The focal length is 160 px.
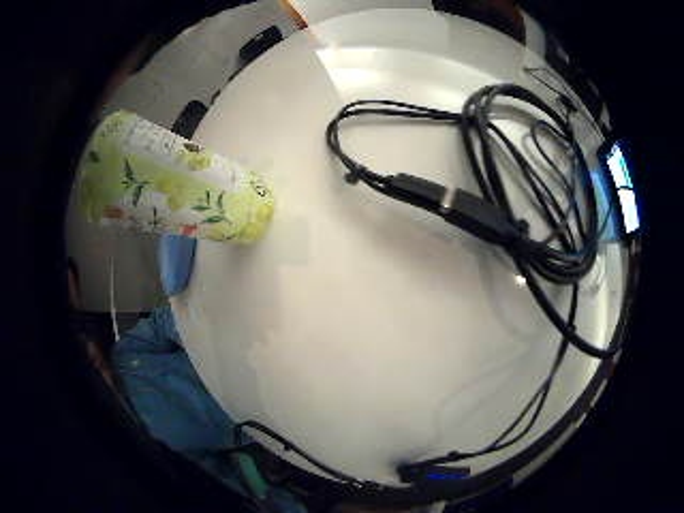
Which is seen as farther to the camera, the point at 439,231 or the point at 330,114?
the point at 330,114

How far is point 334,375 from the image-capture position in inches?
3.81

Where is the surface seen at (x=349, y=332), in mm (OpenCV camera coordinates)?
(1, 55, 97)

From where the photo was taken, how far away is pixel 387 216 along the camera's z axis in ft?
0.320

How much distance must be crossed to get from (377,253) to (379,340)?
0.055m

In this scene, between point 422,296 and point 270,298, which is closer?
point 422,296

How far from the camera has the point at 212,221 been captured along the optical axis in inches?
3.33

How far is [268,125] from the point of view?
161 millimetres

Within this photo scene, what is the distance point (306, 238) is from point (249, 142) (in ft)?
0.582

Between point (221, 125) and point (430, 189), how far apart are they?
43.8 centimetres

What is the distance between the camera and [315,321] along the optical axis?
10.7 cm

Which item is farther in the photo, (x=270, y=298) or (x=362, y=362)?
(x=270, y=298)

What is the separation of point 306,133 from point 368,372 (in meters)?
0.205

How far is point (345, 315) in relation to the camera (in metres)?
0.100

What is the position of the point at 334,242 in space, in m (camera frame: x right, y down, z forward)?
(-0.008, -0.003, 0.108)

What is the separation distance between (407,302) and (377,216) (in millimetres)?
55

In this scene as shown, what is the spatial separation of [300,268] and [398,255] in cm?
7.0

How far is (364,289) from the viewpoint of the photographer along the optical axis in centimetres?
9.7

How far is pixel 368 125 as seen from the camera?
11.0 cm

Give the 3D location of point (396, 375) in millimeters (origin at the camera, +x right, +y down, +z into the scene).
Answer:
(31, 82, 83)

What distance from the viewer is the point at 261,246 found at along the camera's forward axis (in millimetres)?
131
